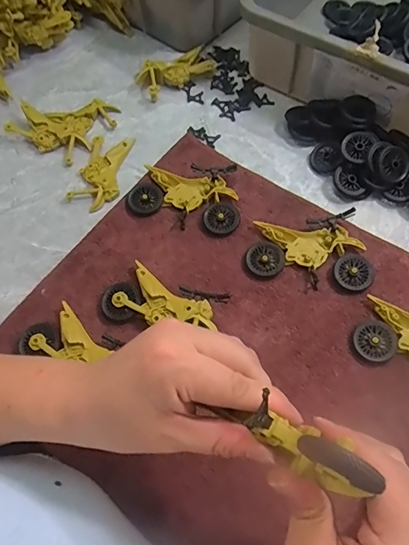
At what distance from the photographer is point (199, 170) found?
17.80 inches

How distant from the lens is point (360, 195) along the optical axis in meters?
0.45

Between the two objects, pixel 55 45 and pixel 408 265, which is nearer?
pixel 408 265

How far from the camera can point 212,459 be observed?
0.34 metres

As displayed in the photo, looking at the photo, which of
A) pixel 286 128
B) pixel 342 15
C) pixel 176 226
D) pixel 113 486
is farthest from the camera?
pixel 342 15

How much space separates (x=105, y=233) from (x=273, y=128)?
240 millimetres

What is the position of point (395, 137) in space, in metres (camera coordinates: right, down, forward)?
(0.203, -0.144, 0.446)

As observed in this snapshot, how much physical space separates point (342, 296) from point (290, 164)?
0.566ft

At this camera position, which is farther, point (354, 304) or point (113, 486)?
point (354, 304)

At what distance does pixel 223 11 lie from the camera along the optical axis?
550 mm

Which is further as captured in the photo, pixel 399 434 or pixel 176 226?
pixel 176 226

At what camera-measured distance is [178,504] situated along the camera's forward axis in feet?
1.07

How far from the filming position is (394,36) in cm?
54.9

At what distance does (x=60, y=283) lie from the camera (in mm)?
413

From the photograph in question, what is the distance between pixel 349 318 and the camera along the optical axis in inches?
15.15

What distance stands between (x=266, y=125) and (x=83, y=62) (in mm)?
268

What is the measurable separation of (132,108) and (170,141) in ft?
0.27

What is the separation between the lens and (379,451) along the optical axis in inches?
8.07

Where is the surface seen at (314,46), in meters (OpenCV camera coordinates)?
(0.115, -0.238, 0.440)

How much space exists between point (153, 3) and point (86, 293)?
0.38 m

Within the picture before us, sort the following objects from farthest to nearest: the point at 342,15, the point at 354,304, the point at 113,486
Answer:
the point at 342,15 > the point at 354,304 > the point at 113,486

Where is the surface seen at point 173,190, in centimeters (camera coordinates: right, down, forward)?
(-3.3, -8.9, 45.1)

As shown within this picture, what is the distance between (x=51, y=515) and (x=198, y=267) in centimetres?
24.1
